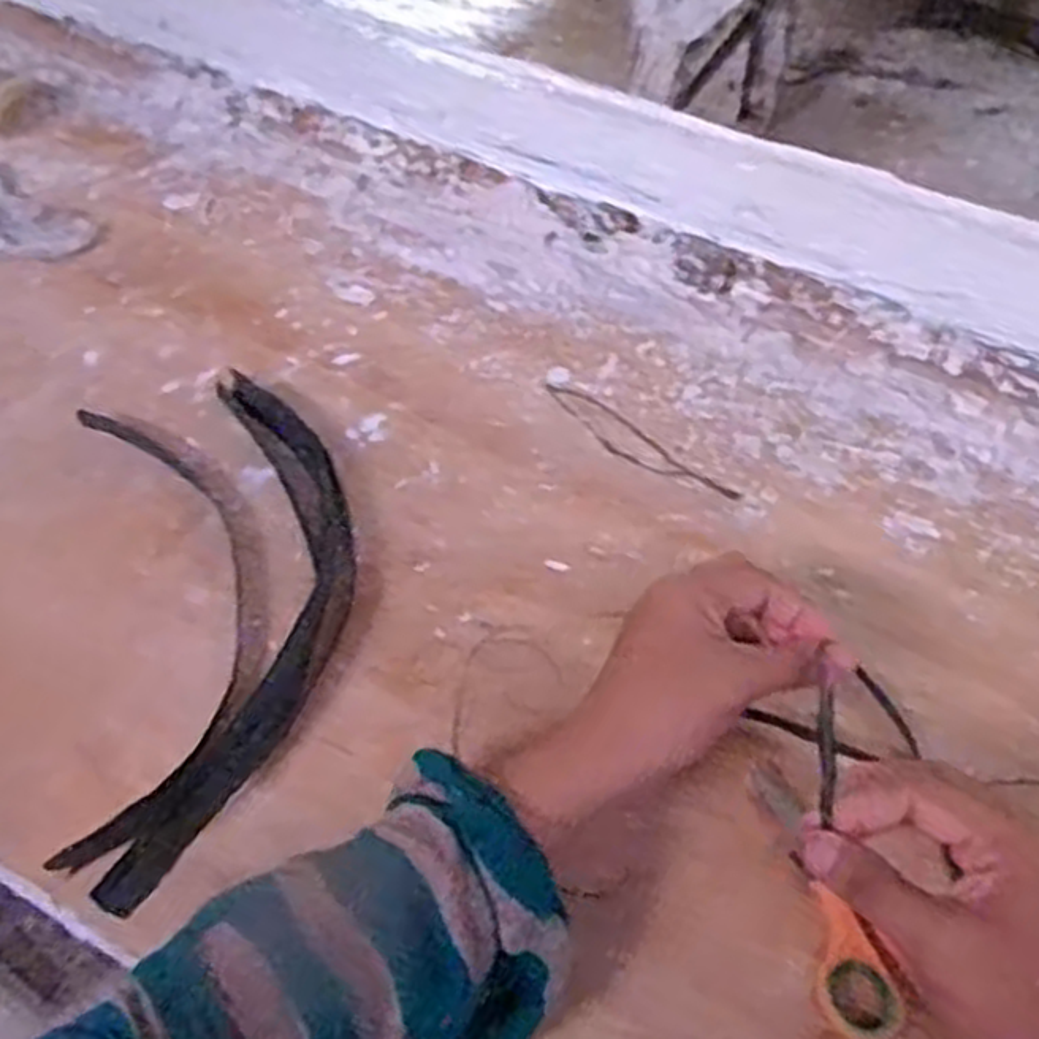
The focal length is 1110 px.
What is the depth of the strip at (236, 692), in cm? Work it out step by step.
Endpoints: (109, 413), (77, 872)
Physical span ≈ 22.2 cm
Apparent span = √((109 − 77)² + (872 − 413)²) = 460 px
Distance = focal length × physical span ÷ apparent span = 1110 × 22.2 ÷ 460 = 53.6 cm
